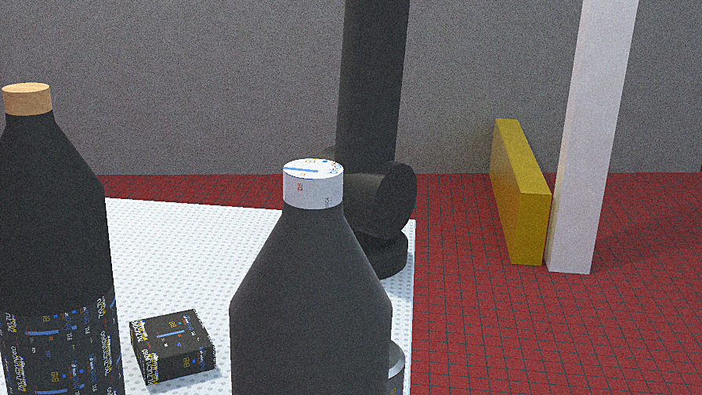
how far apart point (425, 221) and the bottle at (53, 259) roughly 2.15 m
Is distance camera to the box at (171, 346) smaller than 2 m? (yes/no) yes
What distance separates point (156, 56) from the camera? It's about 2.77 m away.
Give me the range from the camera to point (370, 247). I'd estimate 0.90 m.
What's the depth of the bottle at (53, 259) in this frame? Maybe 0.49 m.
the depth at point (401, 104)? The depth is 2.95 m.
